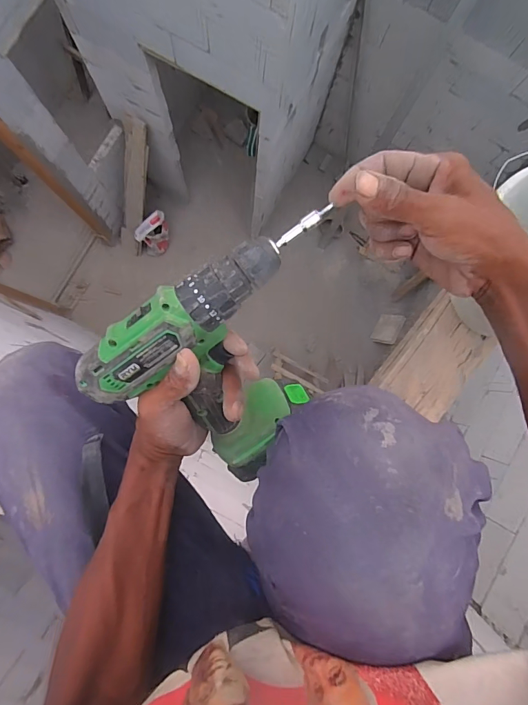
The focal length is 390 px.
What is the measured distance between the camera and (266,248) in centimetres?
29.9

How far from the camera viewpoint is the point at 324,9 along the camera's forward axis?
1.907m

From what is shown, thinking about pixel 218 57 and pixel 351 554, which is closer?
pixel 351 554

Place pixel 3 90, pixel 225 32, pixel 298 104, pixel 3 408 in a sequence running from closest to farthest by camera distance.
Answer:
1. pixel 3 408
2. pixel 225 32
3. pixel 3 90
4. pixel 298 104

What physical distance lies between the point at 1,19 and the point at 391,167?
7.450 ft

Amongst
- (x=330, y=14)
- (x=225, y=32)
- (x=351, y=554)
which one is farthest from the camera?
(x=330, y=14)

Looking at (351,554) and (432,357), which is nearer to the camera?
(351,554)

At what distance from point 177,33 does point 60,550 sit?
2.247 metres

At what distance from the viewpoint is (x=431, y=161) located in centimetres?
28.7

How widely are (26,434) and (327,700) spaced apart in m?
0.332

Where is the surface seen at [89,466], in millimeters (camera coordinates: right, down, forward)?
(-166, 108, 371)

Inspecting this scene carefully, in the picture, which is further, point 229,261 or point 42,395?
point 42,395

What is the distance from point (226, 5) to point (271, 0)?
0.231m

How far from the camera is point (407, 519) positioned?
0.576 ft

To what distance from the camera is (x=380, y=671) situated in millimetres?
234

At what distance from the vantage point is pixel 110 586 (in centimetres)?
33.3

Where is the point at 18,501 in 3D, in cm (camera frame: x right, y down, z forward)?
(-23.6, 14.3, 37.7)

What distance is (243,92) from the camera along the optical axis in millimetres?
1959

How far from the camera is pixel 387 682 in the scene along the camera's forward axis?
0.757 feet

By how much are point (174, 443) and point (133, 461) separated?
43 mm

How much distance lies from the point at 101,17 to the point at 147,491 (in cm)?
248.8

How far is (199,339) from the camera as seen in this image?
1.074 ft

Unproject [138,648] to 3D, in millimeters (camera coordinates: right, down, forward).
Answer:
(-107, 252, 334)
